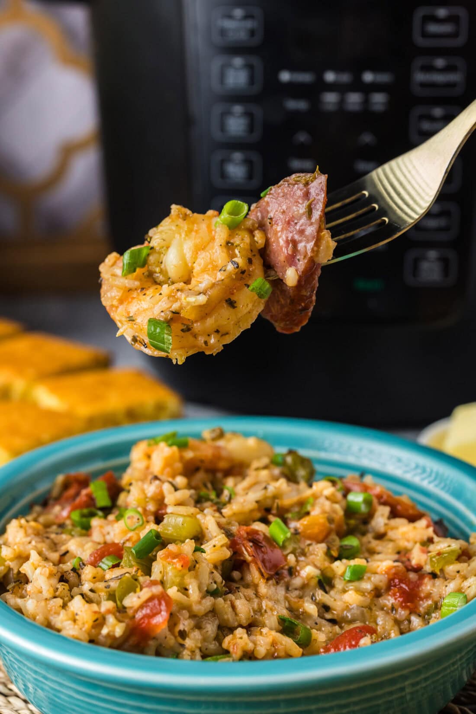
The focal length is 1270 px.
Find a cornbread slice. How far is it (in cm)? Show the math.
Location: (108, 397)
Edges: (30, 392), (181, 401)
Apparent size = sqrt((181 - 30)^2 + (401 - 392)^2) = 151 px
Physical size: about 6.4 cm
Depth = focal length * physical size / apparent size = 1270 * 6.4 / 151 = 53.8 cm
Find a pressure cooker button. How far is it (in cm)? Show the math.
Location: (438, 76)
Edges: (411, 77), (465, 75)
Apparent size = sqrt((465 - 411)^2 + (77 - 75)^2) = 54 px
Physical size: about 2.0 cm
Depth = focal length * physical size / apparent size = 1270 * 2.0 / 54 = 47.0 cm
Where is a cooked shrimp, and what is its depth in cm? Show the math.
Location: (188, 284)
Edges: (114, 321), (264, 241)
Apparent size = sqrt((264 - 114)^2 + (321 - 241)^2) = 170 px
Physical size: about 4.7 cm
Depth = focal length * physical size / apparent size = 1270 * 4.7 / 170 = 35.1 cm
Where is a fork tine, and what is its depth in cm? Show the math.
Location: (364, 241)
Edges: (323, 263), (397, 226)
Apparent size = sqrt((397 - 323)^2 + (263 - 226)^2) = 83 px
Physical size: about 2.4 cm
Depth = focal length * physical size / apparent size = 1270 * 2.4 / 83 = 36.7 cm
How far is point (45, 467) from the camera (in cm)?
40.6
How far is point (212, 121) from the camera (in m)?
0.49
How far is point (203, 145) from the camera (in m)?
0.49
